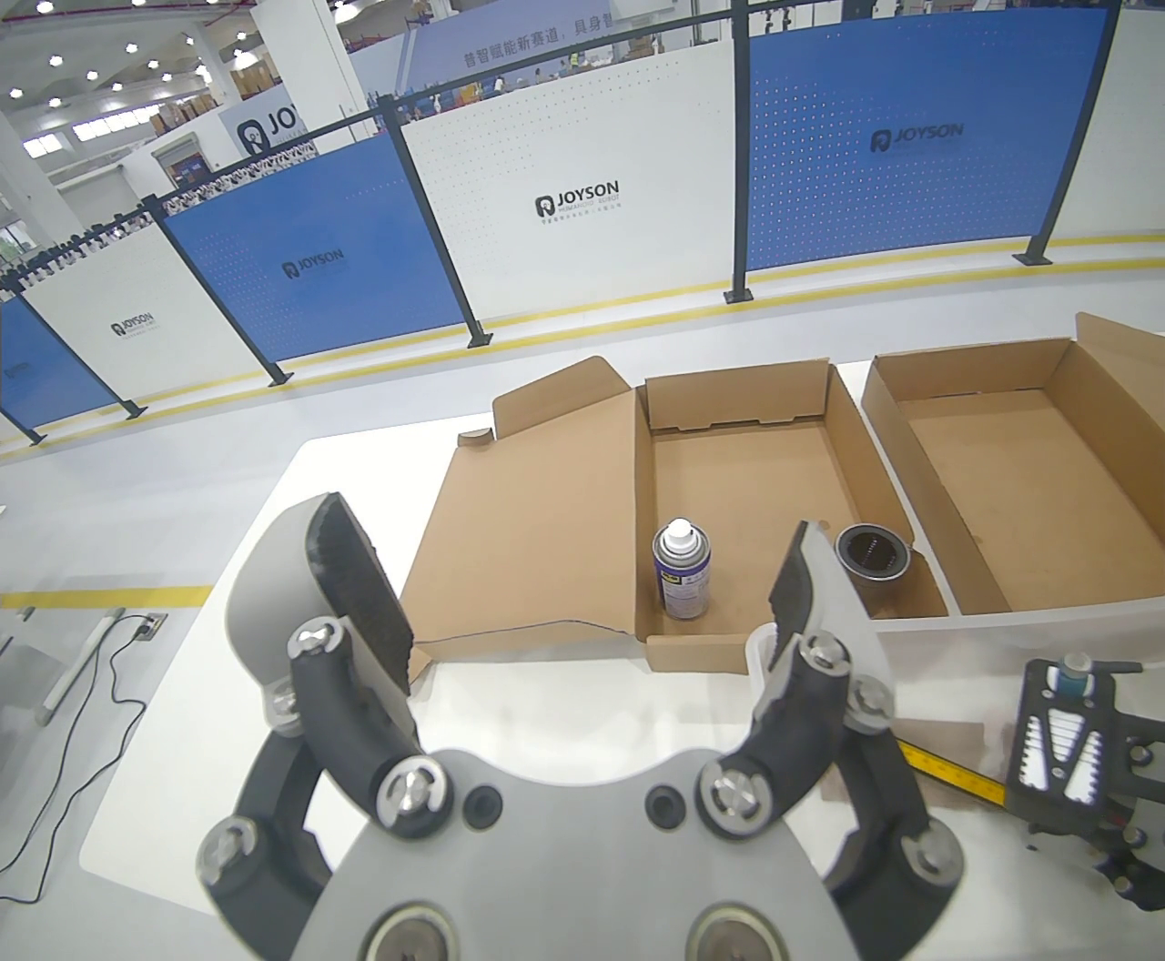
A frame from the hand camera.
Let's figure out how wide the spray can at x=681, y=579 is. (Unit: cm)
4.2 centimetres.

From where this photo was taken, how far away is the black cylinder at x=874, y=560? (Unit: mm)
330 millimetres.

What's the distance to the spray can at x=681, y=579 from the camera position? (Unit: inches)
13.1 inches.

